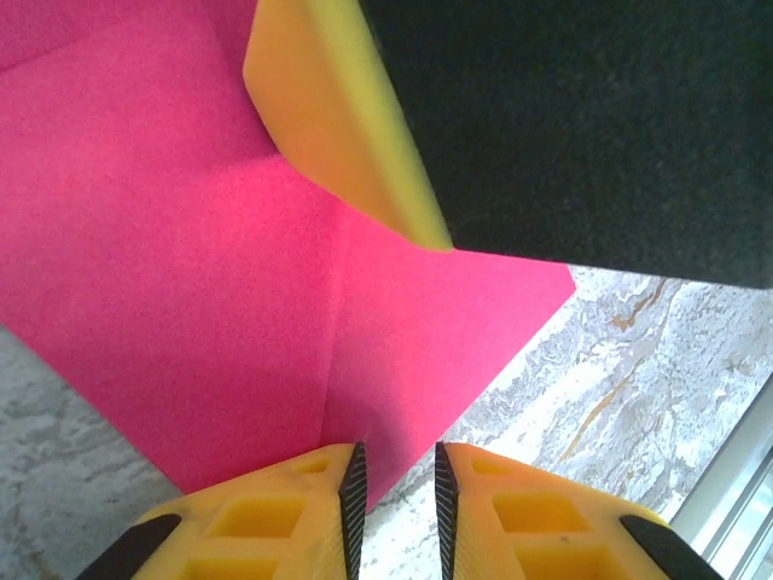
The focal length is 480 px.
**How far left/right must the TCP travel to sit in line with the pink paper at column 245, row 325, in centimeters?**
Left: 2.6 cm.

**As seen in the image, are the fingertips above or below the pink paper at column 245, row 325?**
Below.

